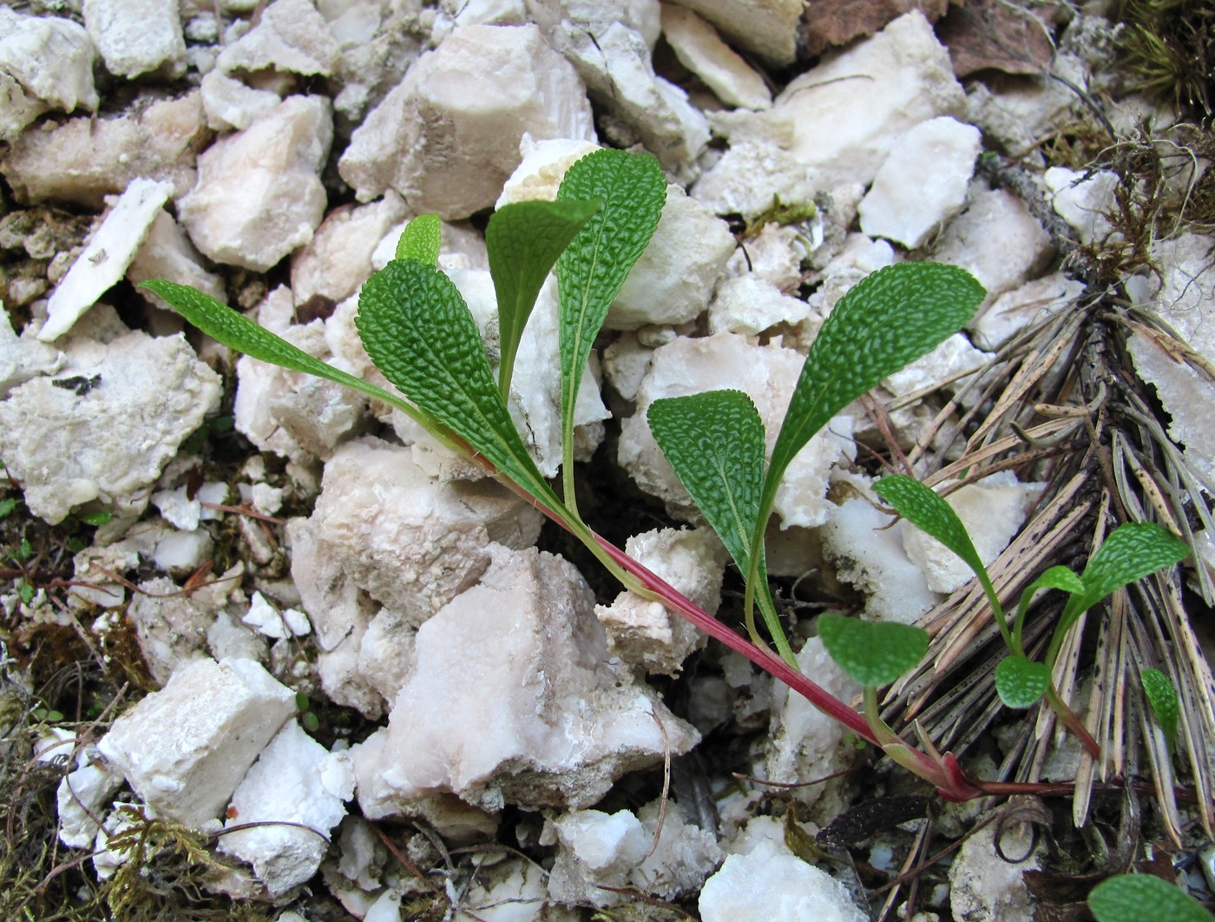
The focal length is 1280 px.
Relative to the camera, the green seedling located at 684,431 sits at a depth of 162 millimeters.
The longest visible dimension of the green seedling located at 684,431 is 122 millimeters.
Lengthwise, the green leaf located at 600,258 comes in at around 46 millimeters.
